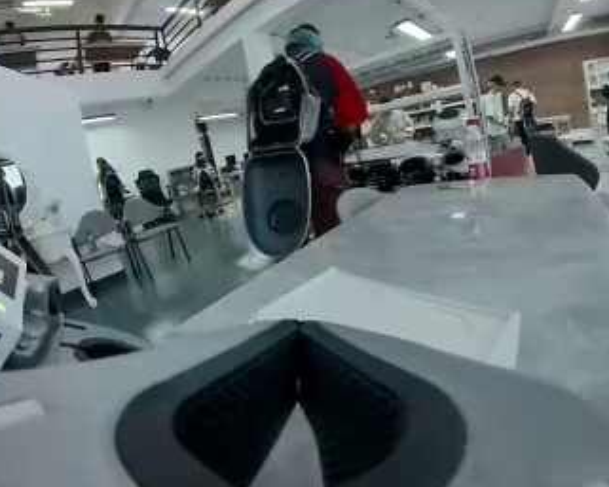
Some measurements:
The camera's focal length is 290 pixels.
If I'm looking through this camera, how far away is pixel (x=192, y=309) in feet? Answer in JSON.
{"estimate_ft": 6.8}
Check: pixel (x=190, y=38) nearer than 5 feet to camera? Answer in JSON.
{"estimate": false}
Judge whether pixel (x=374, y=135) lies more than 7 feet away from the camera. Answer in JSON.
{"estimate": true}
How far off is pixel (x=554, y=211) from pixel (x=88, y=330) in feet? Answer in JSON.
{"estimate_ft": 2.7}
Going by depth from the camera, is pixel (x=88, y=330) the nearer one relative to pixel (x=128, y=127)? Answer in JSON.
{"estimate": true}
